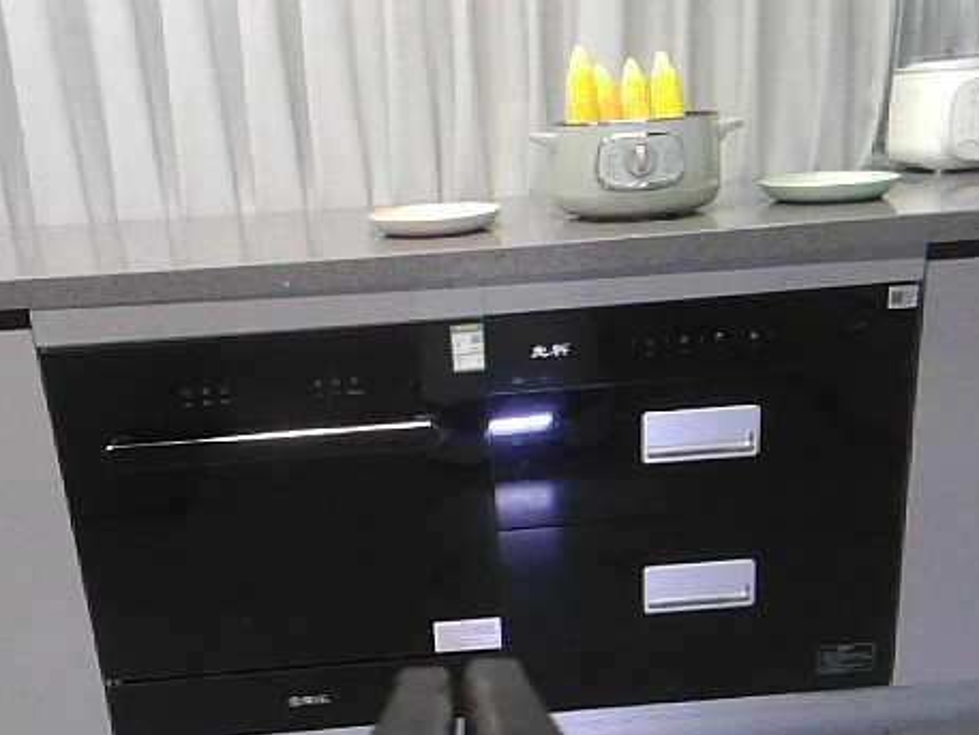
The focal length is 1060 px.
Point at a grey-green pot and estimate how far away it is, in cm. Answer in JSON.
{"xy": [639, 174], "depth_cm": 143.9}
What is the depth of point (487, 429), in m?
1.47
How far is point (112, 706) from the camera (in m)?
1.57
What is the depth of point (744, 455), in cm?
150.8
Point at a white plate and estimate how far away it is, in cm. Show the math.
Location: (431, 215)
Edge pixels: (369, 219), (495, 219)
Size in pixels = 495 − 369 = 126 px
True size ≈ 17.8 cm
Depth = focal length × true size / size in pixels = 1060 × 17.8 / 126 = 149.7 cm
